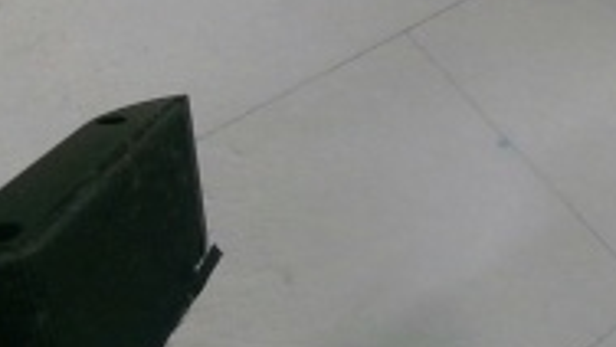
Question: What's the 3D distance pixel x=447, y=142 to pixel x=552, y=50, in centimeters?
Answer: ~4.1 cm

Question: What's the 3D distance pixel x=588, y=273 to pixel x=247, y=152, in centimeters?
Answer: ~8.3 cm

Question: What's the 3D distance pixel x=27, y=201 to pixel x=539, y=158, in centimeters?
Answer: ~11.9 cm

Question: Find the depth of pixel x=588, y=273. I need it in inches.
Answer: ~5.8 in

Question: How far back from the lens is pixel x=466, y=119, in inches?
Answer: ~6.8 in

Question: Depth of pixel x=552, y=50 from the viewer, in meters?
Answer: ~0.181 m

